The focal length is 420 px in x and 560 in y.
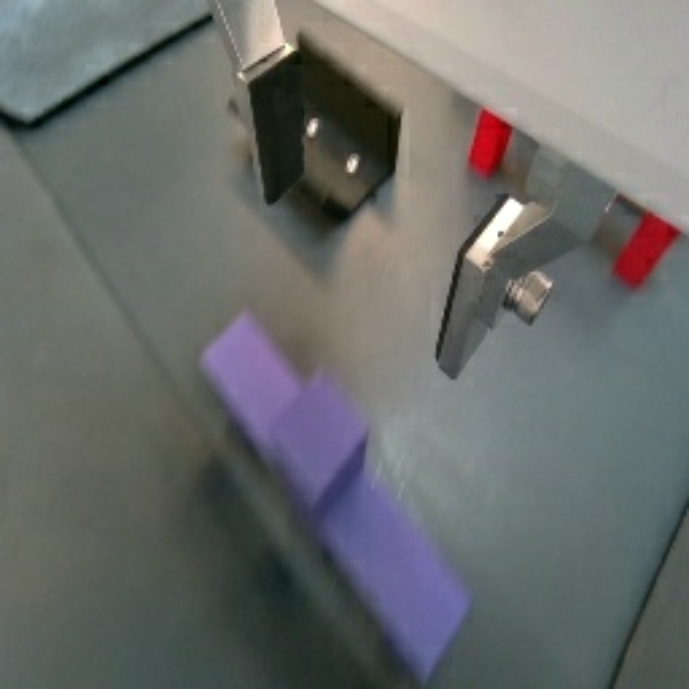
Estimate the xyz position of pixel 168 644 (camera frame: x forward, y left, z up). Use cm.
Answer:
(17.5, 7.1, -9.5)

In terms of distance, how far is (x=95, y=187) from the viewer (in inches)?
14.63

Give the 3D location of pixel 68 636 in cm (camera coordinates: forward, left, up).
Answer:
(15.7, 10.1, -8.3)

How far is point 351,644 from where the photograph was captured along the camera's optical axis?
0.23m

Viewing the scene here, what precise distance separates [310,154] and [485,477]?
9.82 inches

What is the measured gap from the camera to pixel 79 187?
372 mm

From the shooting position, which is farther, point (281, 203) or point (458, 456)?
point (281, 203)

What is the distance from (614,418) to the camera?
0.929 ft

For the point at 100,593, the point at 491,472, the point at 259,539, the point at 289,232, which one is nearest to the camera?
the point at 100,593

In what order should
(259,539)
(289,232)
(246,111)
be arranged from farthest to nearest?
(289,232) → (259,539) → (246,111)

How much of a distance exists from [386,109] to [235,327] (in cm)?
19.7

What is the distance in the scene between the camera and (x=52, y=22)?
1.302ft

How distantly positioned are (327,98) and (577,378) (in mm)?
274

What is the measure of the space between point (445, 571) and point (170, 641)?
0.12 meters

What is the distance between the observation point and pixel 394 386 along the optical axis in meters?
0.29

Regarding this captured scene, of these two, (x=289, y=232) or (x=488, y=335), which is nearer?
(x=488, y=335)

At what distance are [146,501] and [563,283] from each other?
31.3 cm

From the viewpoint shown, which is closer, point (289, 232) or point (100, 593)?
point (100, 593)

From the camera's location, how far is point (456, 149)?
389 mm

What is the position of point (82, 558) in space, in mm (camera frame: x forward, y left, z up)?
(178, 109, -69)

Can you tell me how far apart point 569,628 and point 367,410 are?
14.9 centimetres

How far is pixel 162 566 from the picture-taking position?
0.20 meters

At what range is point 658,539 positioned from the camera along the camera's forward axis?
0.828 ft
